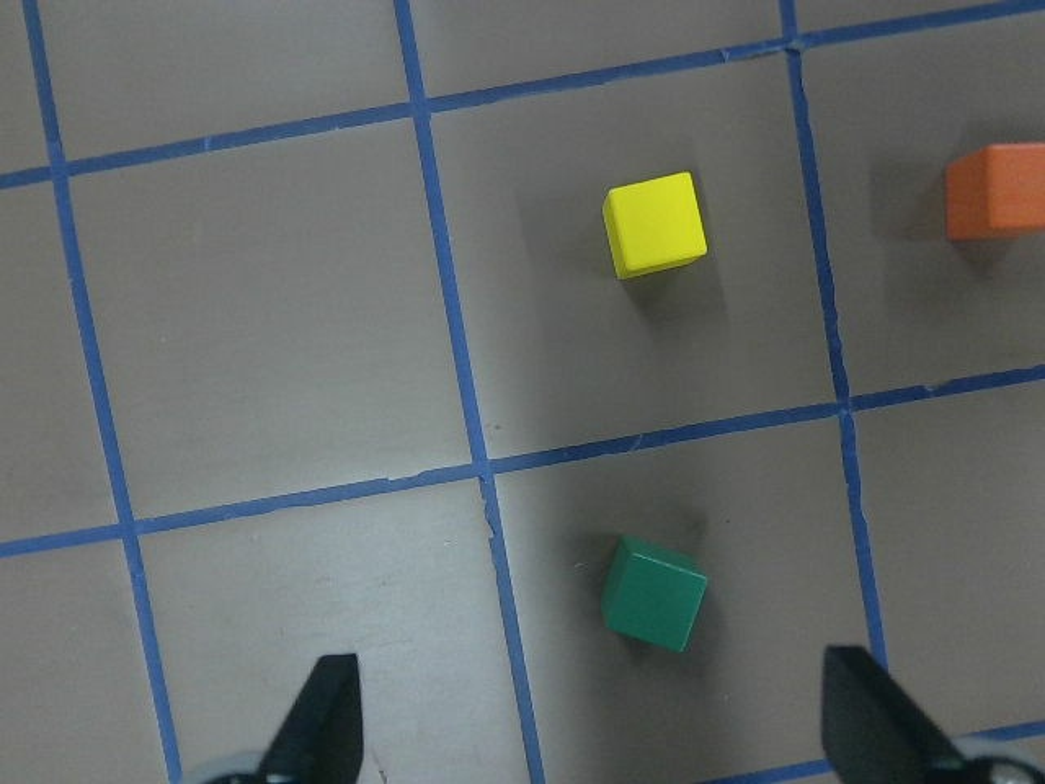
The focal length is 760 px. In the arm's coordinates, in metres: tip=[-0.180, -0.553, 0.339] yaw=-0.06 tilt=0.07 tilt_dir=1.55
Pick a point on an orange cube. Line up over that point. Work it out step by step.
Orange cube: pixel (996, 187)
Going straight down, the gripper lands at: (548, 463)
Offset right in the image: about 0.267 m
Offset up in the image: about 0.166 m
Image right, in the arm's axes = (cos(yaw), sin(yaw)) = (cos(-0.06), sin(-0.06)) = (0.998, -0.060)
Image up, in the arm's axes = (-sin(yaw), cos(yaw)) = (0.060, 0.998)
Move = offset right * image right + offset up * image up = 0.267 * (0.998, -0.060) + 0.166 * (0.060, 0.998) = (0.276, 0.150) m
New position = tip + move = (-0.180, -0.553) + (0.276, 0.150) = (0.096, -0.403) m
Distance to move = sqrt(0.276^2 + 0.150^2) = 0.314 m
Already lined up (within 0.02 m)? 0.314 >= 0.02, so no
